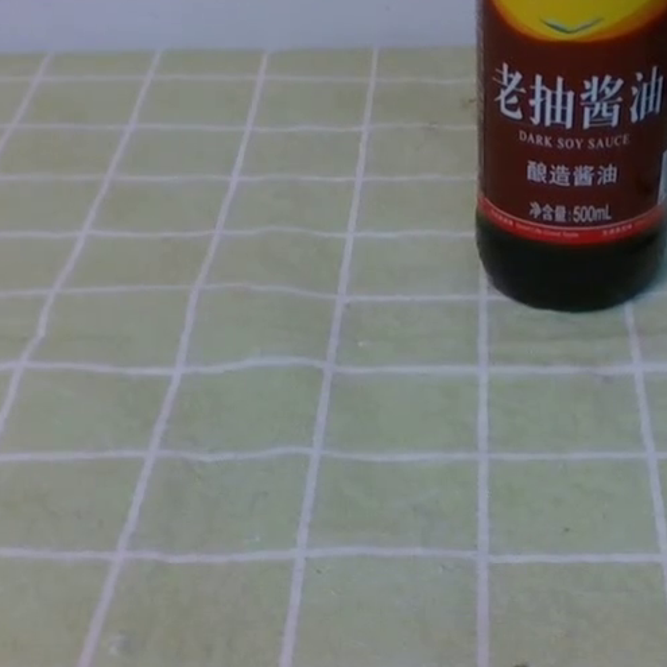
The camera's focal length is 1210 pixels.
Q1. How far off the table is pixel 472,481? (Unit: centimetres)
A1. 0.0 cm.

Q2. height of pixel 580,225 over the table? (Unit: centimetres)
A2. 3.4 cm.

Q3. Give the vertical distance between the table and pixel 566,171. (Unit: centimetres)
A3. 5.3 cm.

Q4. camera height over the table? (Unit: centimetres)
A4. 24.2 cm.

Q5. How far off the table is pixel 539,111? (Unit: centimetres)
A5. 7.2 cm.

